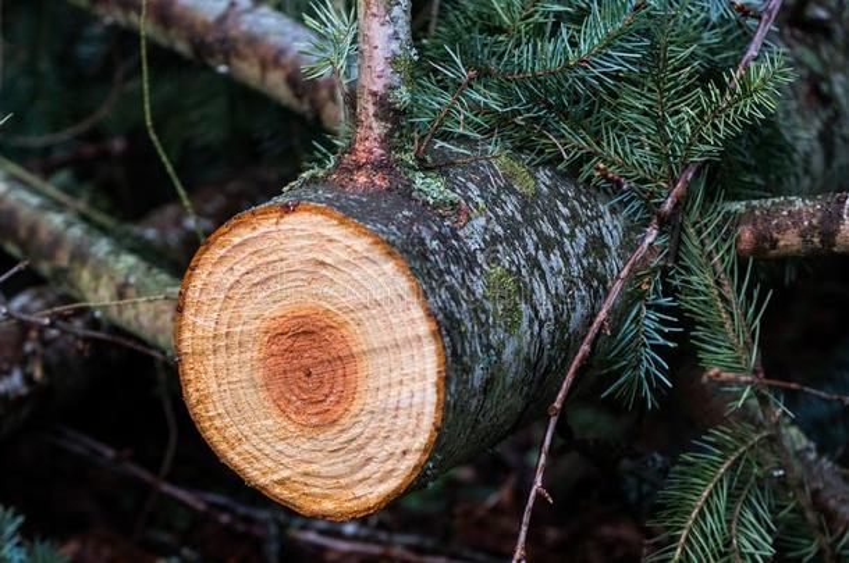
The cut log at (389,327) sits 105.2 centimeters from the camera.
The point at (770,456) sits 130.7 centimeters from the camera.
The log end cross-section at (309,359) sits 108.4 centimeters from the camera.
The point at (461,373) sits 105.6 centimeters from the camera.
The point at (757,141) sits 139.9 centimeters from the camera.
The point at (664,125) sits 123.0 centimeters from the camera.
